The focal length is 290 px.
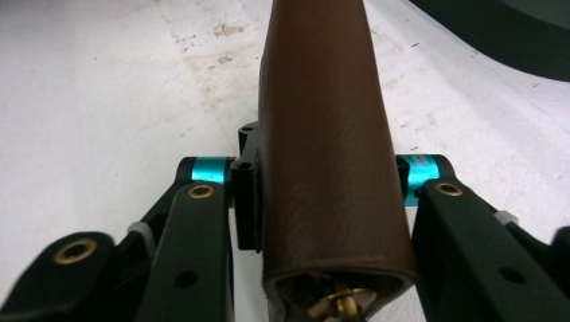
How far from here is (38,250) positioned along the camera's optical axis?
13.3cm

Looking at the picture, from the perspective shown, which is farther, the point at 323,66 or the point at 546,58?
the point at 546,58

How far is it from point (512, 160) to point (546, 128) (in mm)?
31

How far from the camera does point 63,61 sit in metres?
0.198

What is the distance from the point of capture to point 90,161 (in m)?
0.156

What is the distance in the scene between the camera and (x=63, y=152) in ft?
0.524

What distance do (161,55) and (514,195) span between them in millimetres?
217

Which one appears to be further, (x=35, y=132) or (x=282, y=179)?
(x=35, y=132)

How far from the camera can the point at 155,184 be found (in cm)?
14.7

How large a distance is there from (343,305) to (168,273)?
0.123 ft

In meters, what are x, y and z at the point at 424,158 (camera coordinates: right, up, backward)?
(0.043, 0.001, -0.090)

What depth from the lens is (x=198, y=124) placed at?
165mm

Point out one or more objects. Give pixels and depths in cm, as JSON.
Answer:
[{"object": "case", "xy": [323, 114], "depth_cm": 7.2}]

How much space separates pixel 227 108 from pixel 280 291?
4.91 inches

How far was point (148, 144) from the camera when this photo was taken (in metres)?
0.160

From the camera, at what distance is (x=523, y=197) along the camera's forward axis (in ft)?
0.439

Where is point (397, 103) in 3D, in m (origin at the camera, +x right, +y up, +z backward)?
(0.064, 0.032, -0.165)

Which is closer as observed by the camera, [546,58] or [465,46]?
[546,58]
